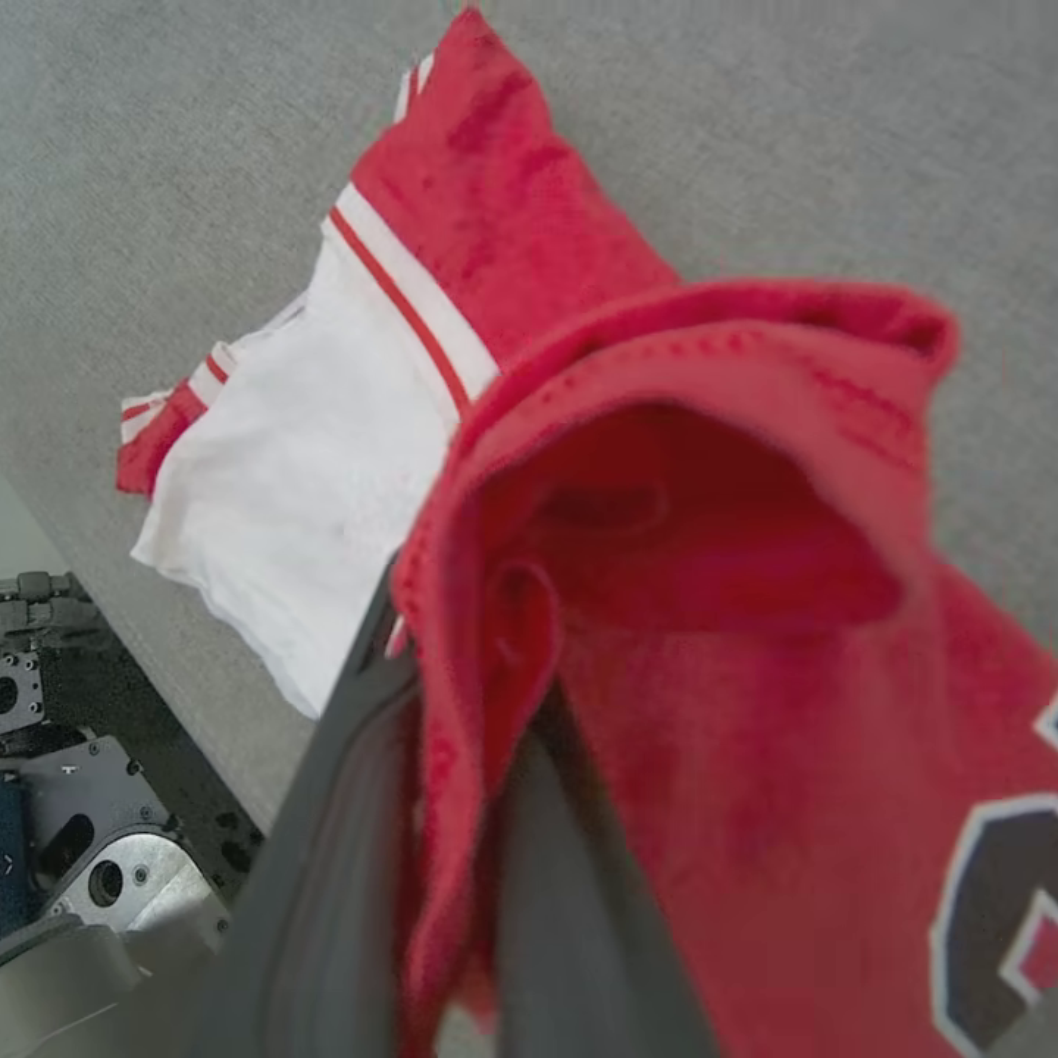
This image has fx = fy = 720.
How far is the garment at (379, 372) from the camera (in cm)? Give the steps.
Actual size ≈ 17.2 cm
Edges: (196, 586), (570, 150)
Apparent size = √((570 - 196)² + (586 - 150)²) = 574 px
Depth = focal length · actual size / apparent size = 720 · 17.2 / 574 = 21.6 cm
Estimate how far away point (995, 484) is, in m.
0.16
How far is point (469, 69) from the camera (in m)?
0.22
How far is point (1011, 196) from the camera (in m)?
0.17
